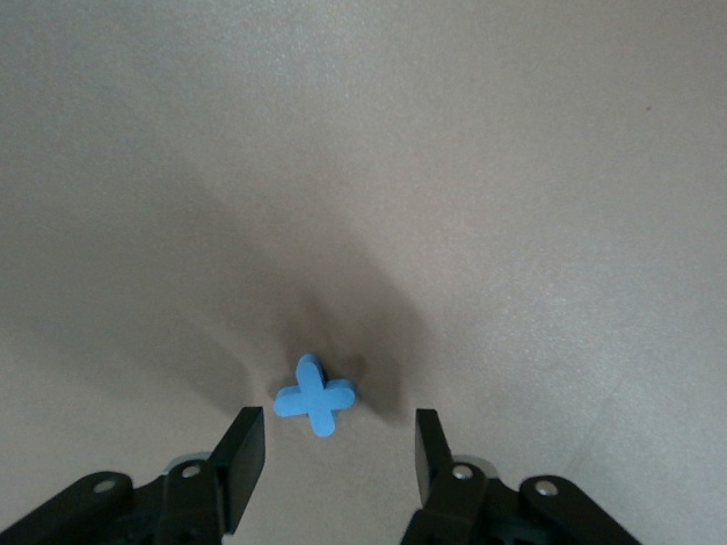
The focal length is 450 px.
Query: Which sits closer to the camera, the point at (x=310, y=477) or the point at (x=366, y=22), in this frame?
Result: The point at (x=366, y=22).
Query: Is the point at (x=398, y=172) less than 10in out from the lens? Answer yes or no.
Result: Yes.
Query: For this image, determine the depth of the point at (x=63, y=137).
Result: 6.1in.
Query: Estimate the camera's range to the point at (x=234, y=395).
Result: 6.7in.
Query: Give the depth of the point at (x=157, y=114) relative to the camera.
Result: 6.0in.
